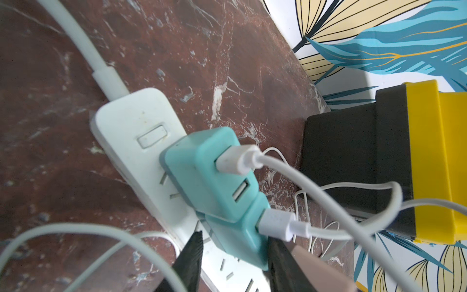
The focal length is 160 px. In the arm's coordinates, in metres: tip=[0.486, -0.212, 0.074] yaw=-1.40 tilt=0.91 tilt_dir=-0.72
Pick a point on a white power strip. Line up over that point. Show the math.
White power strip: pixel (131, 126)
Going straight down, the gripper lands at: (232, 237)
Gap right in the picture ≈ -0.044 m
Gap up in the picture ≈ 0.060 m
Picture right, in the arm's axes = (cos(yaw), sin(yaw)) = (cos(-1.40), sin(-1.40)) = (0.170, -0.985)
Picture up, in the arm's axes = (-sin(yaw), cos(yaw)) = (0.985, 0.170)
Move = gap right × picture right + gap up × picture up = -0.044 × (0.170, -0.985) + 0.060 × (0.985, 0.170) = (0.052, 0.054) m
New position = tip + move = (0.486, -0.212) + (0.052, 0.054) = (0.538, -0.158) m
Distance to move = √(0.052² + 0.054²) = 0.075 m
Lined up to begin with (within 0.02 m)? 0.075 ≥ 0.02, so no
